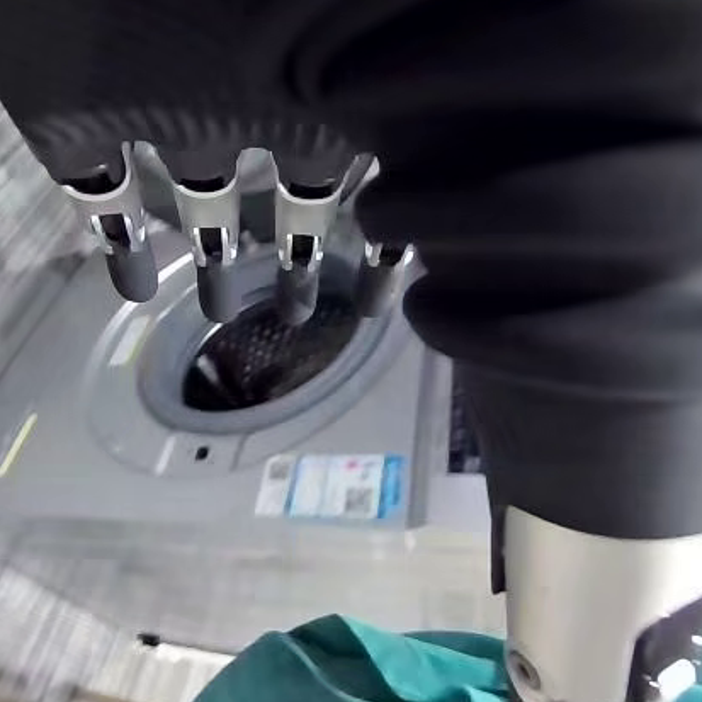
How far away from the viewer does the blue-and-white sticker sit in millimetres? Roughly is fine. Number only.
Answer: 459
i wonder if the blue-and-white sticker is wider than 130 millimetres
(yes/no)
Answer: No.
